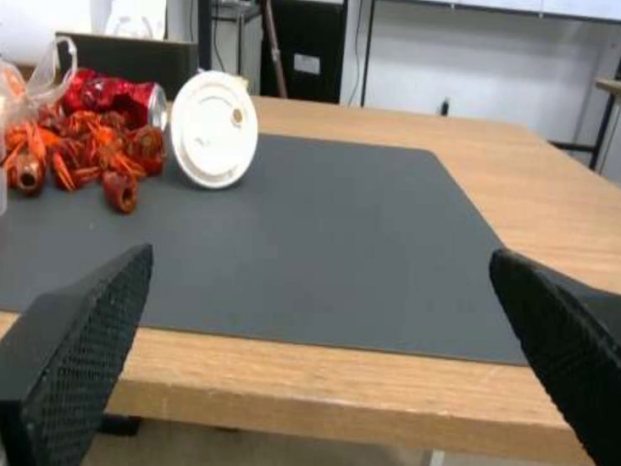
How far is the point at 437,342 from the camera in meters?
0.243

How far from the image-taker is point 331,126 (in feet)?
2.085

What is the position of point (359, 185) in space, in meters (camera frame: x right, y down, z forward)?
(0.051, -0.037, 0.438)

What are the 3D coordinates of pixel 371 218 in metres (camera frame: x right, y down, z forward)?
(0.055, -0.010, 0.377)

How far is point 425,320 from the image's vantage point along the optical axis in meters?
0.260

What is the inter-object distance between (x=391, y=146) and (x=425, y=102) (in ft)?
8.161

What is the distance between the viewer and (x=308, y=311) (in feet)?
0.847

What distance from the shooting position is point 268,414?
8.09 inches

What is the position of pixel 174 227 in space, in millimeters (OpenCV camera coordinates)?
(-113, -3, 335)

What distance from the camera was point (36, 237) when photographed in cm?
30.3

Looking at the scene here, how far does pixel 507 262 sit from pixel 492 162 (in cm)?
47.0

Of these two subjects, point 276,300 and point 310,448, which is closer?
point 276,300

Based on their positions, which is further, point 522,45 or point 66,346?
point 522,45

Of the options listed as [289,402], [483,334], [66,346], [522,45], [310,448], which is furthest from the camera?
[522,45]

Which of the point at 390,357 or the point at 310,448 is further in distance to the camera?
the point at 310,448

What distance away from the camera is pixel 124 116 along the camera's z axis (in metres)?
0.499

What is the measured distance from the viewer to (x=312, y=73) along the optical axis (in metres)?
2.685

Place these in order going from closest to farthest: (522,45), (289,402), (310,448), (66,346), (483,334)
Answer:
(66,346) → (289,402) → (483,334) → (310,448) → (522,45)

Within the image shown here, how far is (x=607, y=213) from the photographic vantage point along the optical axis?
0.424 m

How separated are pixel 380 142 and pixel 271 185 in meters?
0.213

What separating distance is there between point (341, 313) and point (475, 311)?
0.287 feet

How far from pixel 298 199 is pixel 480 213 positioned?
17.3 centimetres

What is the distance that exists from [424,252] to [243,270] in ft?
0.471
